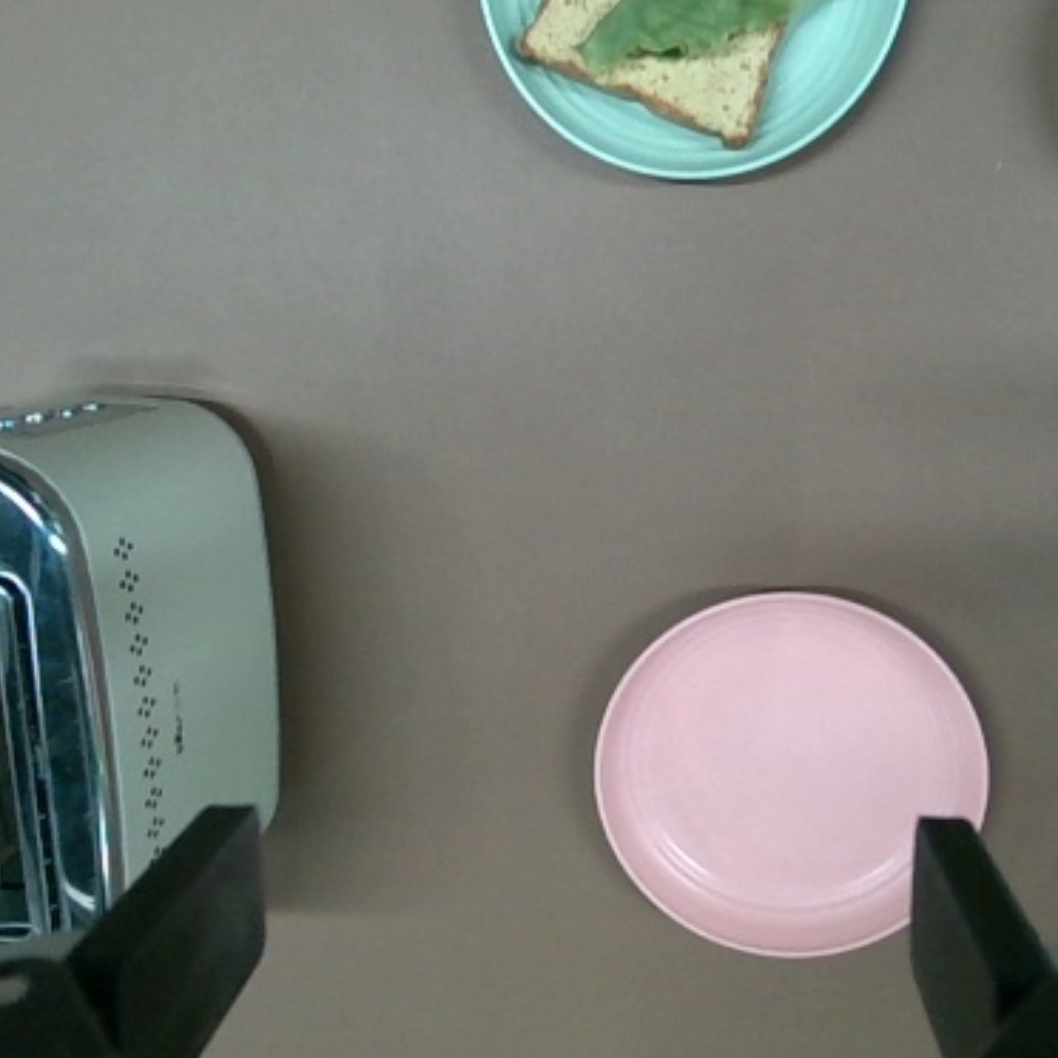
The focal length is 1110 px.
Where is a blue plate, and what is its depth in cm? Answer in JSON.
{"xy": [831, 55], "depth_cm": 51.2}
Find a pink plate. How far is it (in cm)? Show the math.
Pixel: (780, 738)
Opposite edges: (677, 921), (892, 623)
Size in pixels = √((892 − 677)² + (921 − 623)²) = 367 px
Real size ≈ 19.4 cm
Distance = focal length × real size ÷ size in pixels = 1110 × 19.4 ÷ 367 = 58.7 cm
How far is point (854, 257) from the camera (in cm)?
53.7
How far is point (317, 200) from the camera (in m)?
0.550
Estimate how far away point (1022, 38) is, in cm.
51.6
